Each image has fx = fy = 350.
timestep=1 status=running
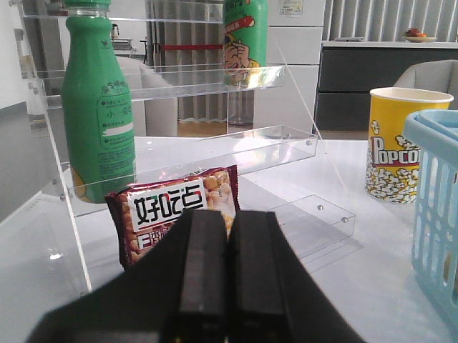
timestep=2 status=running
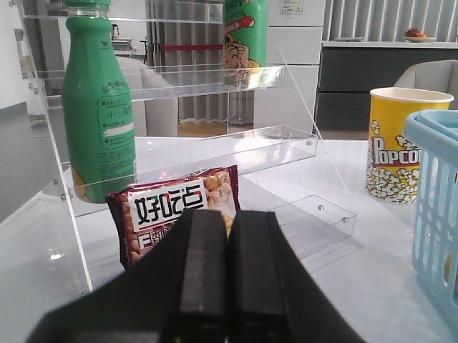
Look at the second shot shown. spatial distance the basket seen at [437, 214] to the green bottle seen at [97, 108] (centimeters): 34.5
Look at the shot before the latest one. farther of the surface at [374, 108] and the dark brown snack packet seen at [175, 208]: surface at [374, 108]
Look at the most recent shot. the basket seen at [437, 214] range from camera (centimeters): 35.0
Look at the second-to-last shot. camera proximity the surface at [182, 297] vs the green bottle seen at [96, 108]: surface at [182, 297]
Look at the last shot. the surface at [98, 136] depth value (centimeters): 34.0
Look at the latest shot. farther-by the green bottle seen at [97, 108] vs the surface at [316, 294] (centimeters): 25.7
